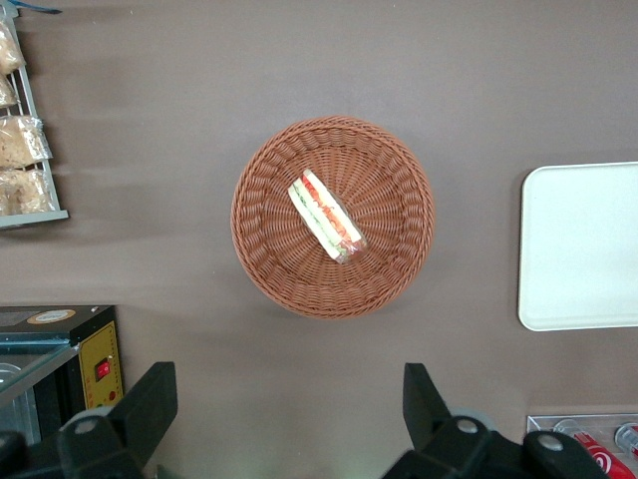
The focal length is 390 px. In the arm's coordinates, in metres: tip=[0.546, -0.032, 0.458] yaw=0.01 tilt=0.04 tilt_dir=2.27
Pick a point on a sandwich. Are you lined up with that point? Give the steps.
Sandwich: at (325, 217)
Where the gripper would land: (319, 237)
Offset right in the image ≈ 0.011 m
Offset up in the image ≈ 0.040 m
Image right, in the arm's axes = (cos(yaw), sin(yaw)) = (cos(0.01), sin(0.01)) = (1.000, 0.010)
Image up, in the arm's axes = (-sin(yaw), cos(yaw)) = (-0.010, 1.000)
Move = offset right · image right + offset up · image up = 0.011 · (1.000, 0.010) + 0.040 · (-0.010, 1.000) = (0.011, 0.040) m
Target = tip + move = (0.546, -0.032) + (0.011, 0.040) = (0.557, 0.008) m
Distance to move = √(0.011² + 0.040²) = 0.041 m
Lined up (within 0.02 m)? 0.041 ≥ 0.02, so no
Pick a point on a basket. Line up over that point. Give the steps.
Basket: at (269, 269)
Where the gripper would land: (319, 237)
Offset right in the image ≈ -0.075 m
Offset up in the image ≈ -0.045 m
Image right, in the arm's axes = (cos(yaw), sin(yaw)) = (cos(0.01), sin(0.01)) = (1.000, 0.010)
Image up, in the arm's axes = (-sin(yaw), cos(yaw)) = (-0.010, 1.000)
Move = offset right · image right + offset up · image up = -0.075 · (1.000, 0.010) + (-0.045) · (-0.010, 1.000) = (-0.075, -0.046) m
Target = tip + move = (0.546, -0.032) + (-0.075, -0.046) = (0.471, -0.078) m
Distance to move = √((-0.075)² + (-0.046)²) = 0.088 m
Lined up before moving (within 0.02 m)? 0.088 ≥ 0.02, so no
